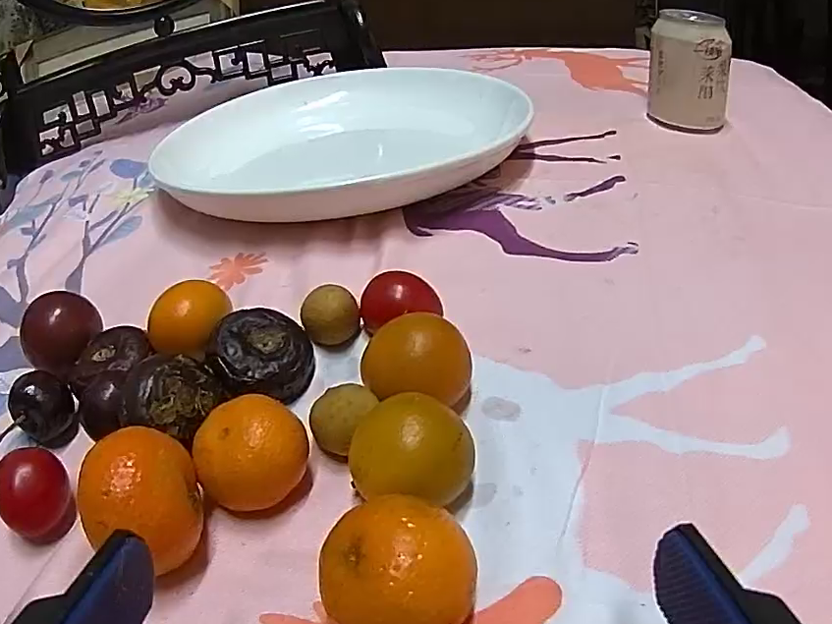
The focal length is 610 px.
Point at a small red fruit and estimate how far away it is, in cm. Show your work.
Location: (396, 293)
Edge pixels: (360, 306), (432, 288)
Span in the image = √((432 - 360)² + (306 - 288)²) = 74 px
Real span ≈ 2.9 cm
Depth = focal length × real span / span in the image = 610 × 2.9 / 74 = 23.9 cm
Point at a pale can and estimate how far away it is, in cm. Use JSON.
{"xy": [691, 44], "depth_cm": 36.2}
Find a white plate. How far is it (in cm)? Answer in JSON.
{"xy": [358, 142], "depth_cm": 41.4}
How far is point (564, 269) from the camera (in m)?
0.277
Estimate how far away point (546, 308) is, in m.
0.256
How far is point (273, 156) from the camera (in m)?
0.412
